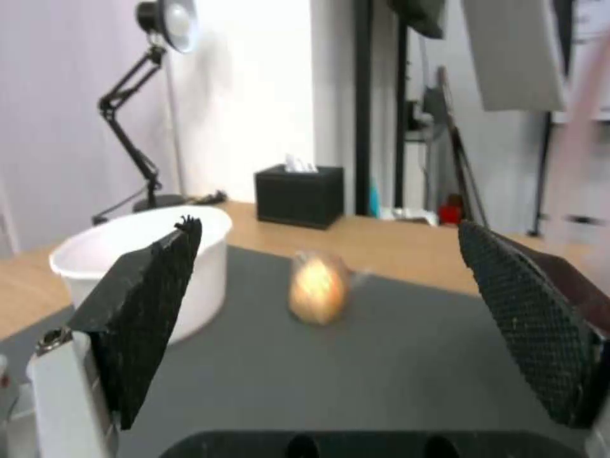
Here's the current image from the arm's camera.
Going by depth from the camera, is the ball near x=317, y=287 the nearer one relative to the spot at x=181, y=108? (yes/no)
Yes.
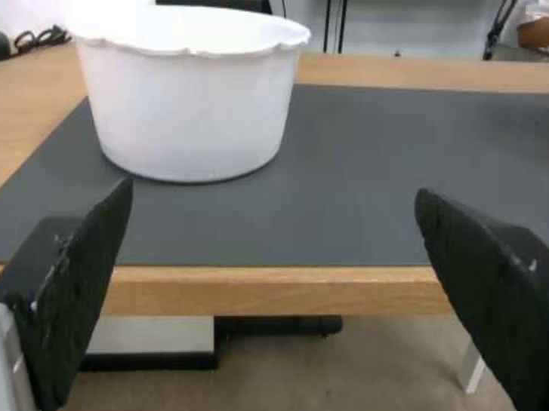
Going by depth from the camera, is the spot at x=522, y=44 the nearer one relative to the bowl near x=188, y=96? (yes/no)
No.
